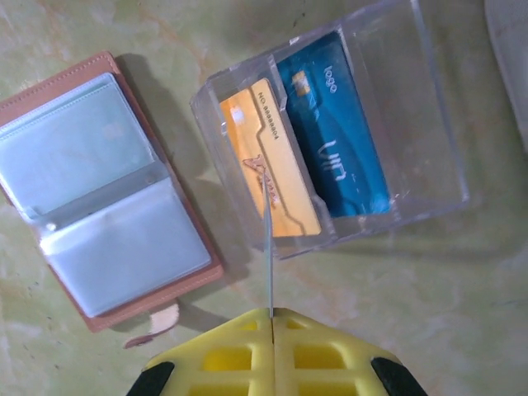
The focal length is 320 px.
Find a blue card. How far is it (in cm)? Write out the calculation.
Pixel: (333, 140)
Edge pixels: (305, 46), (357, 214)
Span in the image = sqrt((357 - 305)**2 + (214 - 46)**2) = 176 px
Real span ~ 9.0 cm
Depth = focal length * real span / span in the image = 320 * 9.0 / 176 = 16.4 cm
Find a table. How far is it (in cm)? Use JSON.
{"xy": [462, 313], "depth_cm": 23.7}
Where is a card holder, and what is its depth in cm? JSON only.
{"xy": [99, 198], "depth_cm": 20.1}
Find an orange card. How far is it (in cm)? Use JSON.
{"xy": [289, 198], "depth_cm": 17.7}
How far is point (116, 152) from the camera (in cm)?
19.5
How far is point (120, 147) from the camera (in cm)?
19.5
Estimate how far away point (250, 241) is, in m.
0.221
